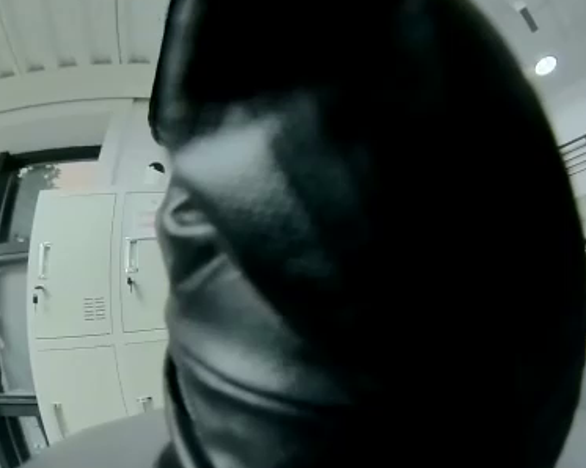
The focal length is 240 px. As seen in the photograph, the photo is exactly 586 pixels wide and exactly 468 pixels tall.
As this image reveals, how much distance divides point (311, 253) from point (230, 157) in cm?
5.1

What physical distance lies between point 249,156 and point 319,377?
3.41 inches

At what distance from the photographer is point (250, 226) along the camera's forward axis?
3.65 inches

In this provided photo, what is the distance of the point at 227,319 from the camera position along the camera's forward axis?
93 mm

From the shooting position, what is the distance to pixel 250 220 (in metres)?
0.093

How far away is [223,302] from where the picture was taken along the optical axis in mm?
95

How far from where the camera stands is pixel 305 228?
0.279 ft

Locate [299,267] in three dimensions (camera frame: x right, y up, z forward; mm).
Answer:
(2, -12, 85)

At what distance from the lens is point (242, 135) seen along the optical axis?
96mm

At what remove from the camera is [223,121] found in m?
0.100

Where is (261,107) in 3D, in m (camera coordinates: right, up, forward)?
(-0.014, 0.051, 0.094)

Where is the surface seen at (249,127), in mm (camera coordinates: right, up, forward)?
(-19, 42, 96)

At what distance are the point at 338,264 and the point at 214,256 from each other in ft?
0.171

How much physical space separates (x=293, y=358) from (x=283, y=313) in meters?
0.017

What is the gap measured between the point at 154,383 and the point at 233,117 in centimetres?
77.1

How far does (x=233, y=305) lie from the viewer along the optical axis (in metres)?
0.093

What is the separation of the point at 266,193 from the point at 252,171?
1.1cm

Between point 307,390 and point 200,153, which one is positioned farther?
point 200,153

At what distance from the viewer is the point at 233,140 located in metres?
0.097
